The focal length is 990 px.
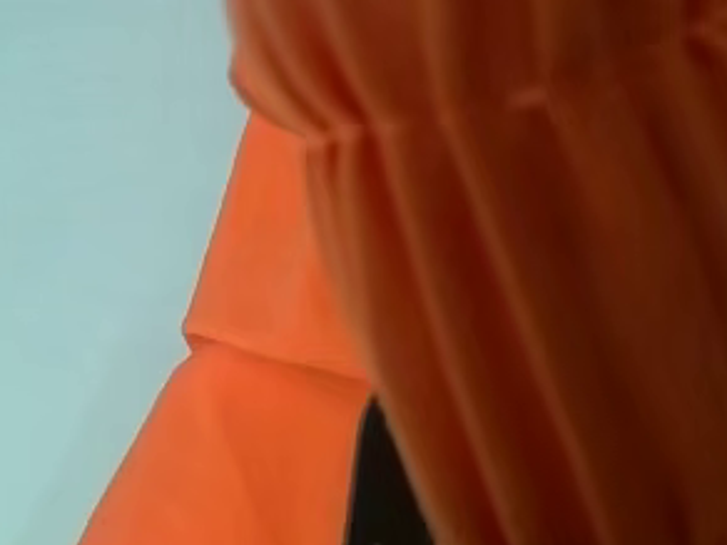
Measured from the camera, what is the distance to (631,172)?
0.068m

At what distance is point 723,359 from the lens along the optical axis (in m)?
0.072

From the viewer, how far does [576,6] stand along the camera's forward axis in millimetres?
63

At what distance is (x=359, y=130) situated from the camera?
0.215 ft

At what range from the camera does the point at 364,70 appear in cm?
6.3

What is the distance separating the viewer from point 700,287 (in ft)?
0.230

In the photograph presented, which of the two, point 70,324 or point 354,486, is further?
point 70,324

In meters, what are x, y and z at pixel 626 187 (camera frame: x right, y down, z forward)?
(0.019, -0.006, 0.068)

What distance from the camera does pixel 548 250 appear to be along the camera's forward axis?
67mm

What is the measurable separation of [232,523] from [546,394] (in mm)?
114

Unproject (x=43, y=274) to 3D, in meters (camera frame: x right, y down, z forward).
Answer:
(-0.079, 0.000, 0.255)

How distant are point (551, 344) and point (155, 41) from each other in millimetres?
218

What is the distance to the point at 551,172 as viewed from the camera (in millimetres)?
67

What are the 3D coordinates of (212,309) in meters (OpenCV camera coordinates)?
(-0.027, 0.006, 0.182)

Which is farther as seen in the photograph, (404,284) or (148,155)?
(148,155)

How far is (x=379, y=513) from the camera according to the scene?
0.078 meters

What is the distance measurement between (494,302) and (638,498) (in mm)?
18

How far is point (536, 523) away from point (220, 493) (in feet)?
0.370

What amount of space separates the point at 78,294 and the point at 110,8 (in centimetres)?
8.1
